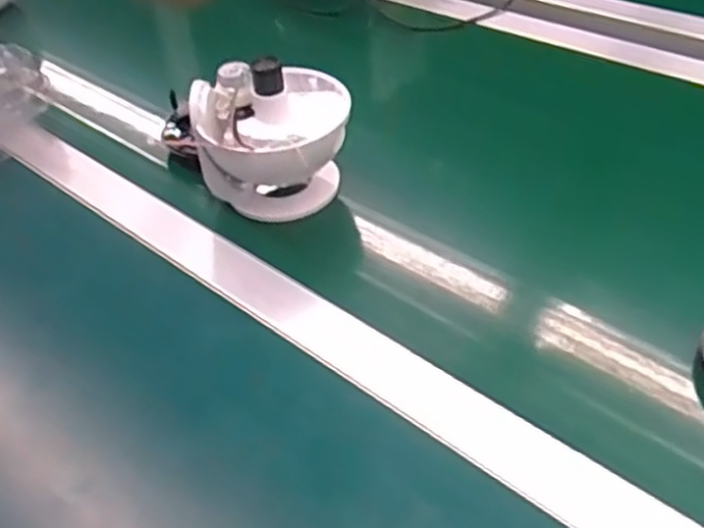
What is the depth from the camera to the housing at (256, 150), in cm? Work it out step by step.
Edge pixels: (162, 140), (344, 140)
Actual size across the view ≈ 14.2 cm
Apparent size = 344 - 162 = 182 px
Focal length ≈ 770 px
Distance from the camera = focal length × actual size / apparent size = 770 × 14.2 / 182 = 60.1 cm
